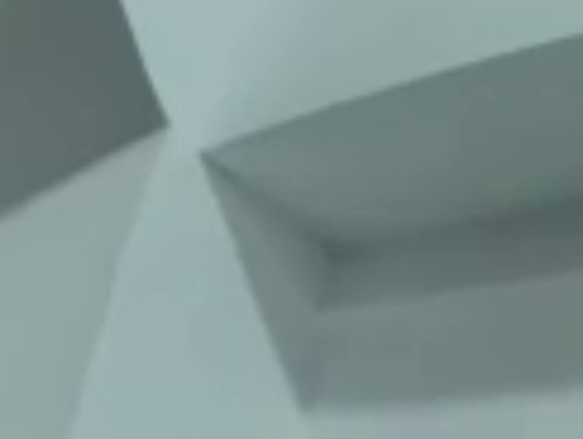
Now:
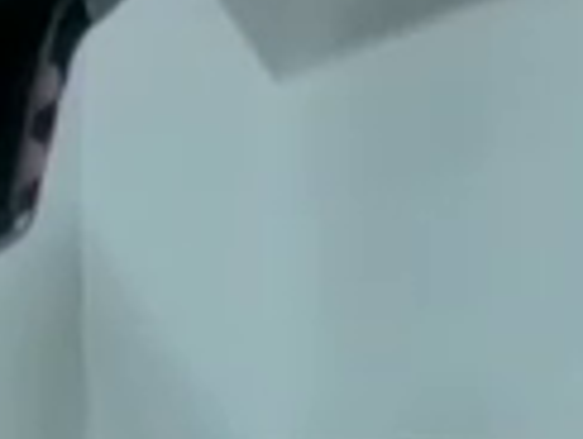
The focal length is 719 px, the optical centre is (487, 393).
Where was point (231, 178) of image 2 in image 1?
out of view
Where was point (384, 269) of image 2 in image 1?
out of view
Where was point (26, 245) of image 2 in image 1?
out of view
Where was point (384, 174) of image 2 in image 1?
out of view
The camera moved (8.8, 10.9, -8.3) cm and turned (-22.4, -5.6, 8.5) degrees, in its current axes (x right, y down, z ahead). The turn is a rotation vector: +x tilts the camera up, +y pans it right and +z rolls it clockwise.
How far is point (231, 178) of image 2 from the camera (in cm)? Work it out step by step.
Match in image 1: out of view, so can't triangulate
Depth by eye ≈ 59.8 cm
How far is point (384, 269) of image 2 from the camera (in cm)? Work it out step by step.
Match in image 1: out of view, so can't triangulate
Depth by eye ≈ 57.5 cm
